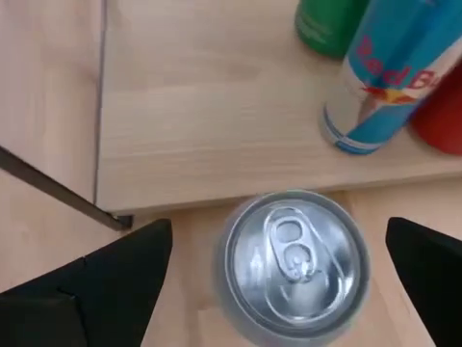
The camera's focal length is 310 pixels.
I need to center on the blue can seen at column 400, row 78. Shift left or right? Easy: right.
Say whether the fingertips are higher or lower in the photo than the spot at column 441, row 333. In the photo, the fingertips appear higher than the spot at column 441, row 333.
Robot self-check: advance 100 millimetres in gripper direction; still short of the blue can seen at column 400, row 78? no
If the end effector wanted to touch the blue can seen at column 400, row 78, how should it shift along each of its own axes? Move the gripper 61 millimetres to the right, 47 millimetres up and 62 millimetres forward.
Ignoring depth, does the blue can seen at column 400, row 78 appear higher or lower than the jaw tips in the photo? In the photo, the blue can seen at column 400, row 78 appears higher than the jaw tips.
